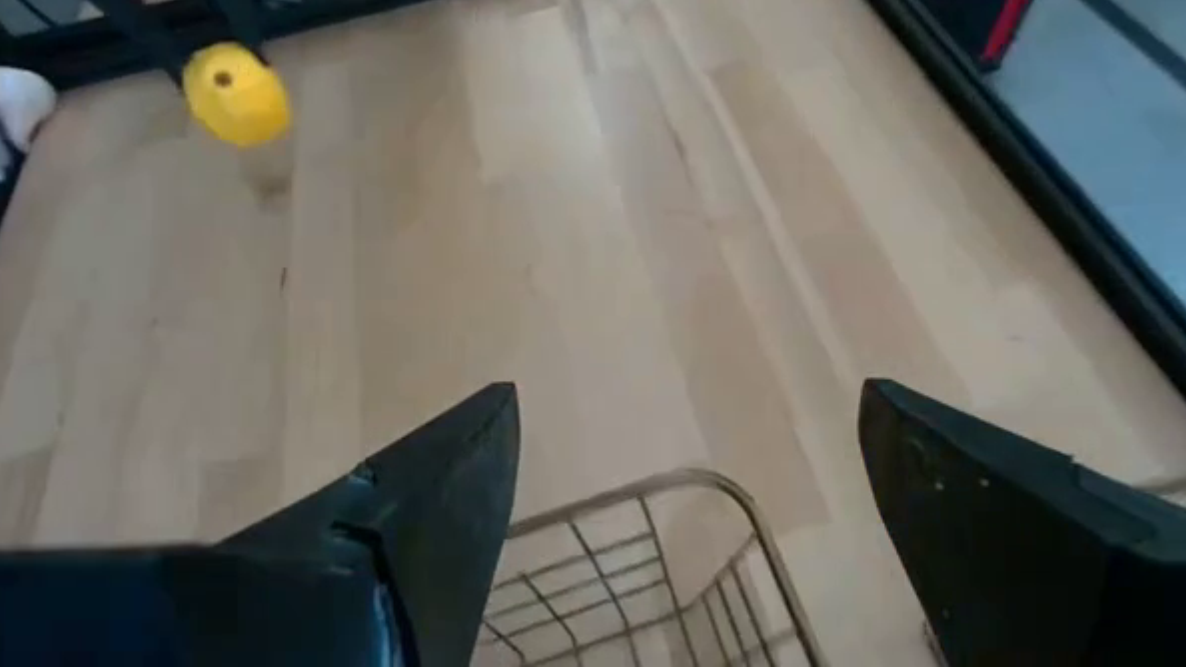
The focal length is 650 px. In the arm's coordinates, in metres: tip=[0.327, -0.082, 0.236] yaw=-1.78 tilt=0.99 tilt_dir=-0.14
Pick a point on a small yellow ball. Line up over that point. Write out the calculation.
Small yellow ball: at (236, 100)
Spot straight below the gripper: (693, 644)
Offset right in the picture ≈ -0.217 m
Offset up in the picture ≈ 0.230 m
Picture right, in the arm's axes = (cos(yaw), sin(yaw)) = (cos(-1.78), sin(-1.78)) = (-0.208, -0.978)
Picture up, in the arm's axes = (-sin(yaw), cos(yaw)) = (0.978, -0.208)
Move = offset right * picture right + offset up * picture up = -0.217 * (-0.208, -0.978) + 0.230 * (0.978, -0.208) = (0.270, 0.164) m
Target = tip + move = (0.327, -0.082) + (0.270, 0.164) = (0.597, 0.082) m
Length of the move = sqrt(0.270^2 + 0.164^2) = 0.316 m
Lined up before the move (within 0.02 m)? 0.316 >= 0.02, so no
